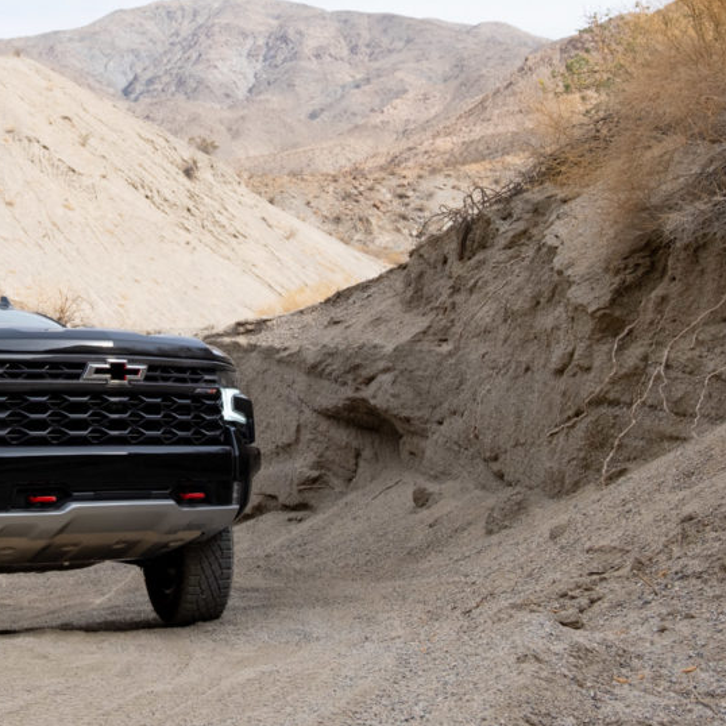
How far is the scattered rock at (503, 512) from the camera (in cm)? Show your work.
Edges: (484, 532), (524, 493)
True span: about 38.5 cm
Span in pixels = sqrt((524 - 484)^2 + (532 - 493)^2) = 56 px
Focal length: about 1360 px
Depth = focal length * true span / span in pixels = 1360 * 38.5 / 56 = 935.0 cm
